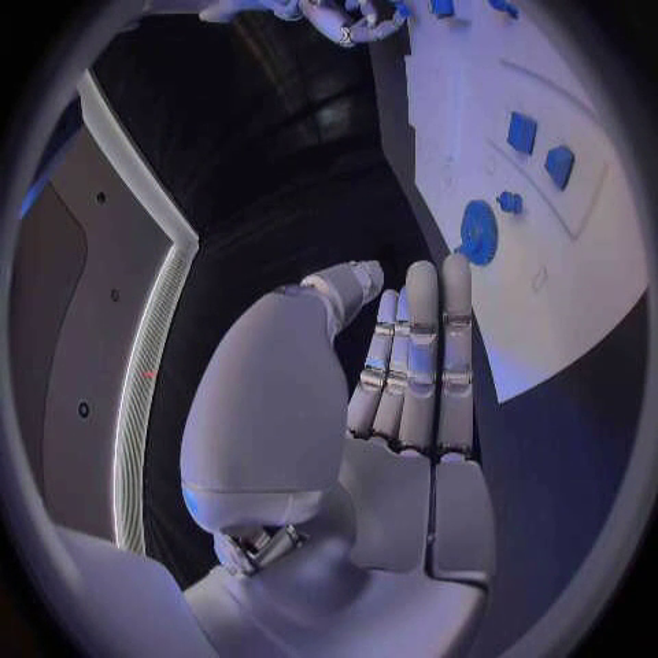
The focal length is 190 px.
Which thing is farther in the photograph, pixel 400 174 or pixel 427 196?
pixel 400 174

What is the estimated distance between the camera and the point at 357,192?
0.97 meters

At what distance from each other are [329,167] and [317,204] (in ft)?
0.99

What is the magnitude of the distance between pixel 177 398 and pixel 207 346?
409 millimetres

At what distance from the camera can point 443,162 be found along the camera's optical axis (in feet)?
0.65

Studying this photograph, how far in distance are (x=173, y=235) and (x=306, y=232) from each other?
1.30m

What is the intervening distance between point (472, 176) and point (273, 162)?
1.35 metres

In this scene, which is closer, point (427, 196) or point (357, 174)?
point (427, 196)

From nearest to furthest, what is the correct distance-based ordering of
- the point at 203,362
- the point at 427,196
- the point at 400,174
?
1. the point at 427,196
2. the point at 400,174
3. the point at 203,362

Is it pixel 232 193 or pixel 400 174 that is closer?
pixel 400 174

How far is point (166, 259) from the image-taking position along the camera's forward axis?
1.16 metres

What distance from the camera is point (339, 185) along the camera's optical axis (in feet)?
3.40

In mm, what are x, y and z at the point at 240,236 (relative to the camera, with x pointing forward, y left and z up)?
(1219, 667, 555)

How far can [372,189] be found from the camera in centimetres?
94.4

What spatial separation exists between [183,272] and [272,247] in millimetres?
988

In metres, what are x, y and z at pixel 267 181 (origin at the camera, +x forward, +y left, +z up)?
(1.179, 0.467, 0.890)

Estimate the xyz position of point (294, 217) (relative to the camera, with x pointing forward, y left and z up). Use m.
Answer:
(1.077, 0.229, 0.568)

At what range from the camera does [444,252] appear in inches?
11.23

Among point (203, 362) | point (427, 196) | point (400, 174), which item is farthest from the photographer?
point (203, 362)

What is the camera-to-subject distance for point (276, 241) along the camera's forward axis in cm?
105.7

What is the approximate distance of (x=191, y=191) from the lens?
1151 mm

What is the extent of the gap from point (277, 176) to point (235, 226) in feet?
1.55

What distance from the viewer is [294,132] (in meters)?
0.92
